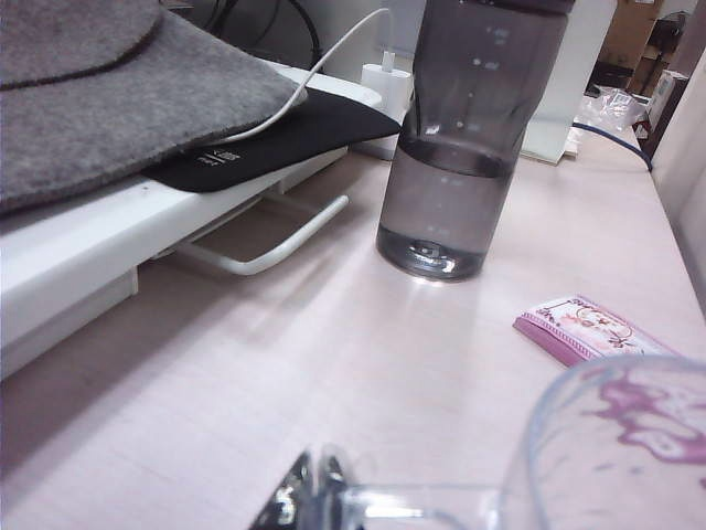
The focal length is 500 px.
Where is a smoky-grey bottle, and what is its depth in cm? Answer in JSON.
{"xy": [487, 54], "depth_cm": 23.8}
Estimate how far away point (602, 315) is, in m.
0.28
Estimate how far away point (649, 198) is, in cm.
50.8
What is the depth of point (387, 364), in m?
0.23
